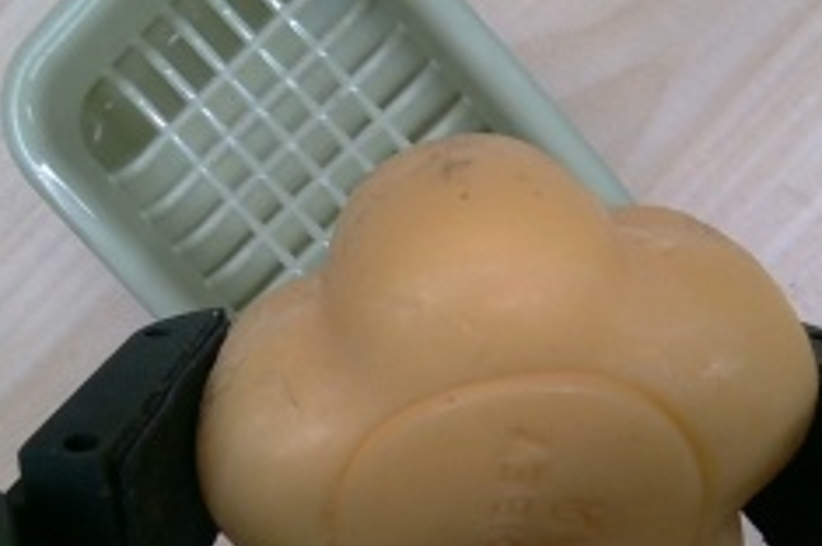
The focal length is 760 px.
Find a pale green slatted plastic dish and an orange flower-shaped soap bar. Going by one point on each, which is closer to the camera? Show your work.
Pale green slatted plastic dish: at (232, 75), depth ~ 16.1 cm
Orange flower-shaped soap bar: at (508, 407), depth ~ 6.9 cm
Compare the depths: 6.9 < 16.1
Answer: orange flower-shaped soap bar
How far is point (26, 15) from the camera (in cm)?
17.5
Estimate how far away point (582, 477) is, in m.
0.07
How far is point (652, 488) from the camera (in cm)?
7.3
